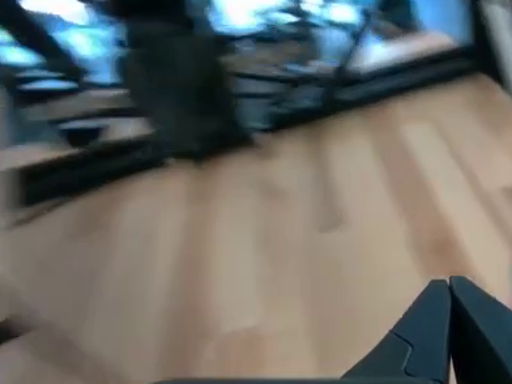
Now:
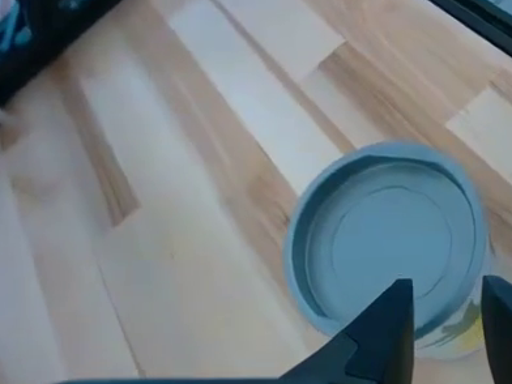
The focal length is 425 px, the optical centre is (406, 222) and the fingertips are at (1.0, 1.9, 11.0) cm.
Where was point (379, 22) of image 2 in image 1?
out of view
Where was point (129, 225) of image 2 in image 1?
[335, 235]
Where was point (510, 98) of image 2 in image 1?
out of view
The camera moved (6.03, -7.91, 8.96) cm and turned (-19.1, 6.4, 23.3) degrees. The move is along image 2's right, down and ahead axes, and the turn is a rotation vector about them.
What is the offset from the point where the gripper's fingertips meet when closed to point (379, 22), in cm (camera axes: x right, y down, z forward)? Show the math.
Match in image 1: out of view, so can't triangulate
Depth by eye ≈ 26.9 cm
Right of the camera = (x - centre x) · depth / focal length = (379 - 406) · 26.9 / 425 = -1.7 cm
Down from the camera = (y - centre y) · depth / focal length = (22 - 222) · 26.9 / 425 = -12.7 cm
From the fingertips = (right, down, depth) - fingertips = (-1.7, -12.7, 26.9) - (1.0, 1.9, 11.0) = (-2.7, -14.6, 15.9) cm
If I closed now, would that point be between the fingertips? no
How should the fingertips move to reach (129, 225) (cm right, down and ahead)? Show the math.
Match in image 1: (335, 235)
Lens distortion: small
Without the rotation = (335, 235) rotated by (19.1, -6.4, -23.3) degrees = (265, 131)
Shift in x = 265 - 129 = 136 px
Pixels from centre = 265 - 406 = -141 px
Depth = (focal length · move right - pixels from centre · move ahead) / shift = (425 · 6.03 - (-141) · 8.96) / 136 = (2562.75 - (-1263.36)) / 136 = 3826.11 / 136 = 28.1 cm
Right of the camera ≈ -18.5 cm
Down from the camera ≈ 0.2 cm
From the fingertips = (right, down, depth) - fingertips = (-18.5, 0.2, 28.1) - (1.0, 1.9, 11.0) = (-19.5, -1.7, 17.1) cm
If I closed now, would that point be between the fingertips? no
